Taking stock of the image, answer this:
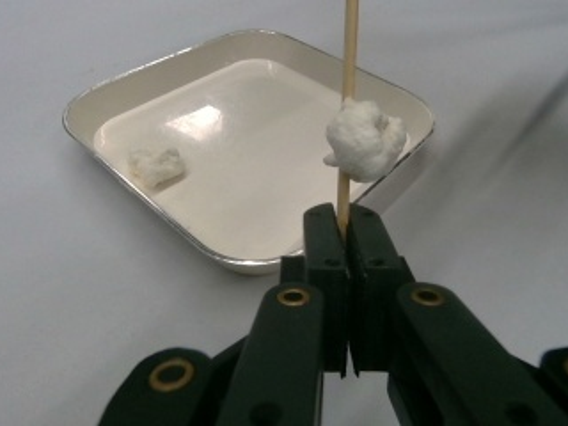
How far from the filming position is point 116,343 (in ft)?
0.447

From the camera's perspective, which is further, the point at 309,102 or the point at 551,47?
the point at 551,47

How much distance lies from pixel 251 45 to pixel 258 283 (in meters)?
0.178

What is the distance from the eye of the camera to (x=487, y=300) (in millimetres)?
151

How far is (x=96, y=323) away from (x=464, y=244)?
15.4 cm

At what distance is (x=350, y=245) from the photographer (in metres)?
0.088

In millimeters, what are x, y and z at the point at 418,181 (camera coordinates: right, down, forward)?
(69, -16, 196)

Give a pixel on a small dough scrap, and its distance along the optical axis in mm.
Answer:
(157, 165), 177 mm

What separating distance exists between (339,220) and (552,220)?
0.146 metres

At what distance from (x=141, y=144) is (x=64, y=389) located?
121mm

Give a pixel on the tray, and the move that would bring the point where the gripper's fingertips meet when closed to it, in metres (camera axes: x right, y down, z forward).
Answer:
(100, 98), offset (-0.111, -0.068, 0.095)

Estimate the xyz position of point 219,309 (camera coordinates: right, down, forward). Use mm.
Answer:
(-24, 36, 146)

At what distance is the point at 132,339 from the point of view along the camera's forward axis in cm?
13.7

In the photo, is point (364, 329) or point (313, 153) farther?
point (313, 153)

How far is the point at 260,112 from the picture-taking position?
8.90 inches

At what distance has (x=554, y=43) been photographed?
12.36 inches

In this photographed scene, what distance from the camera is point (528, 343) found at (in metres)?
0.140

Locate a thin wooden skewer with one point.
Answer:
[350, 54]

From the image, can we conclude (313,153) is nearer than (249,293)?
No

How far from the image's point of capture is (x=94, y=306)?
14.5cm
